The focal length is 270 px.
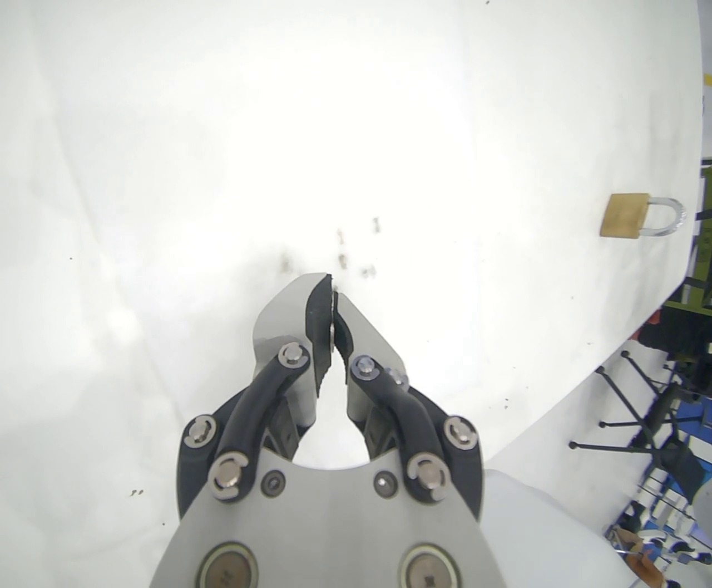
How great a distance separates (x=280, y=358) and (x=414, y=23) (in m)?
0.185

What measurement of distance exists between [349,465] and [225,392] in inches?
4.38

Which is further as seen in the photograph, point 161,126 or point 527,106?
point 527,106

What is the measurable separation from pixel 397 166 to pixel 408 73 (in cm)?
4.9

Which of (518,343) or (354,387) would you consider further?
(518,343)

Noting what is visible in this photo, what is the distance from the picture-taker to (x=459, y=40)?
14.6 cm

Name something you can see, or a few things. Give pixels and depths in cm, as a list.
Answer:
- padlock (626, 215): 23.9 cm

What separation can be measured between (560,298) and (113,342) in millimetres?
353

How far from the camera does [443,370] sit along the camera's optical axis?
207 mm

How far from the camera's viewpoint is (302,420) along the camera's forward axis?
93 mm

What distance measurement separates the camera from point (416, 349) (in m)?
0.190

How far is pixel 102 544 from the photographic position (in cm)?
13.4

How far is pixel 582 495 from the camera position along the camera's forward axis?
8.001 ft

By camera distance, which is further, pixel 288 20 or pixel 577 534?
pixel 577 534

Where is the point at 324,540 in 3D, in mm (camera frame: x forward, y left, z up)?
(50, 2, -48)

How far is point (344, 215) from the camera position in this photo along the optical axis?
0.473 ft

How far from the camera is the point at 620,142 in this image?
0.242 metres

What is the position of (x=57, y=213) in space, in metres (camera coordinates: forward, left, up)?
(0.096, 0.109, 0.033)
